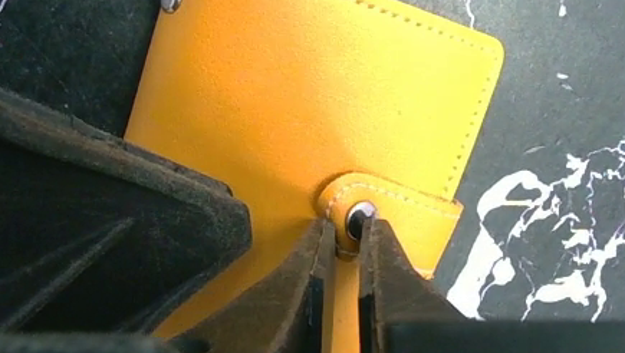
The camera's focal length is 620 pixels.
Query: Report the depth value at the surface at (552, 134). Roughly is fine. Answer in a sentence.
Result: In camera coordinates, the surface at (552, 134) has a depth of 7 in.
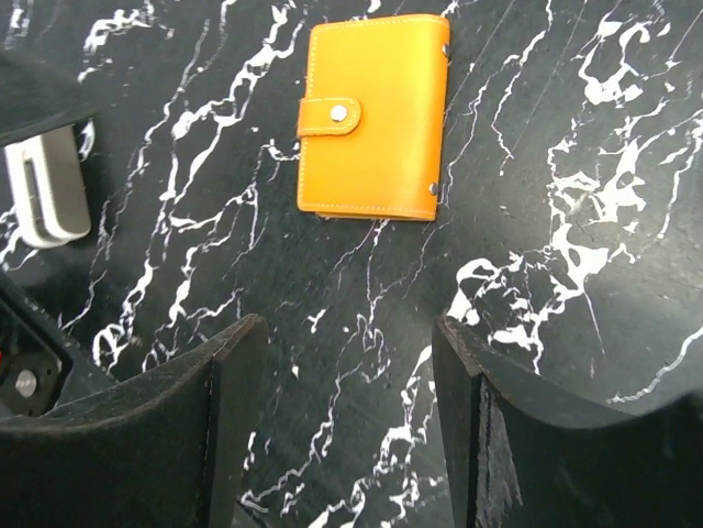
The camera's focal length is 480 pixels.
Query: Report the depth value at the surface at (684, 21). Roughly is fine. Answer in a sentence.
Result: In camera coordinates, the surface at (684, 21) has a depth of 8 in.
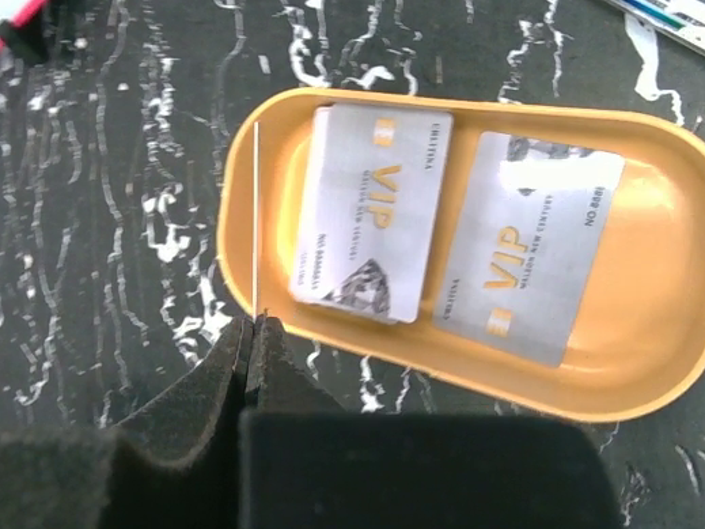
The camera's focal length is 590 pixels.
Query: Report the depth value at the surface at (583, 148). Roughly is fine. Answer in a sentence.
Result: In camera coordinates, the surface at (583, 148) has a depth of 9 in.
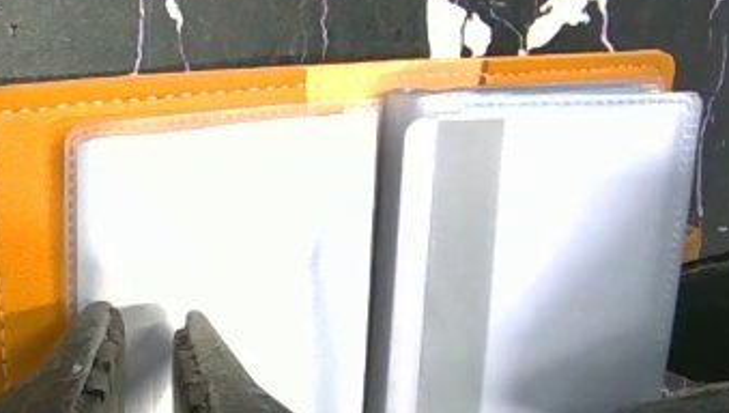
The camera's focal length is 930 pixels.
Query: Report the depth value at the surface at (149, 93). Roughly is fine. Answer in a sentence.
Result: In camera coordinates, the surface at (149, 93) has a depth of 6 in.
